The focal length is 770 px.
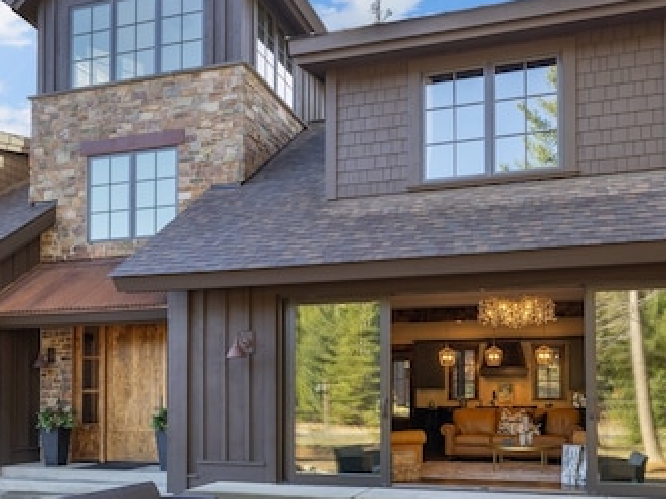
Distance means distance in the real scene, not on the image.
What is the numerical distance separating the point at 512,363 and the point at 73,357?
7.81m

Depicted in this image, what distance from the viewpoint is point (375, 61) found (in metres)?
9.55

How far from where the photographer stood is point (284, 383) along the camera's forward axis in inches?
353

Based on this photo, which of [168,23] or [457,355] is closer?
[168,23]

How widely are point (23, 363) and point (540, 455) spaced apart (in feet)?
26.7

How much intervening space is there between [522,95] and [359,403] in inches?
159

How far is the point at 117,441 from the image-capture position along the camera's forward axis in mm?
11891

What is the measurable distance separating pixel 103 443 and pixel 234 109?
548 cm

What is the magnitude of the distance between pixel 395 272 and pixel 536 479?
3.90 m

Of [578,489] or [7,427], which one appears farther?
[7,427]

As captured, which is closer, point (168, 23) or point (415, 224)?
point (415, 224)

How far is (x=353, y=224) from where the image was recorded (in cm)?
893

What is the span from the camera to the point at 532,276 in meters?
8.05

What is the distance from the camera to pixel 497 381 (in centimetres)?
1437

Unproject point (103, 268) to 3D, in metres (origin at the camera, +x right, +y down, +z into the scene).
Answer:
(-3.39, 0.28, 11.40)

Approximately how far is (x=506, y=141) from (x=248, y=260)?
3299mm

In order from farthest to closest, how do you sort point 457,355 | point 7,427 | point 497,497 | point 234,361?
1. point 457,355
2. point 7,427
3. point 234,361
4. point 497,497

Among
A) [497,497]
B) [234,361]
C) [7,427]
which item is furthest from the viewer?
[7,427]

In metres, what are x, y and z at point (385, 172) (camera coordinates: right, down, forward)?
(0.64, -0.95, 9.52)

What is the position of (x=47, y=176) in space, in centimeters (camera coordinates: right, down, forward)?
(-454, -117, 1227)

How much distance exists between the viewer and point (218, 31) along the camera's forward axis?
37.7 feet

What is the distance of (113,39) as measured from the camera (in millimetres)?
12120

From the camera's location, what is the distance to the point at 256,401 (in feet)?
29.3
